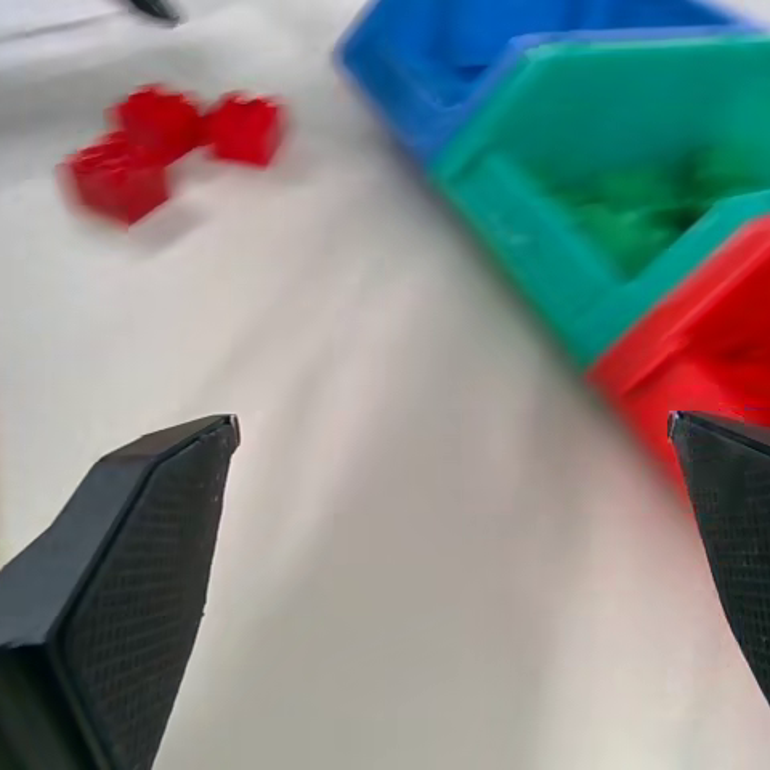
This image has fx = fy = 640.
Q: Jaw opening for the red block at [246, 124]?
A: 34 millimeters
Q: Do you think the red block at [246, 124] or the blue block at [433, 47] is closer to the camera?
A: the red block
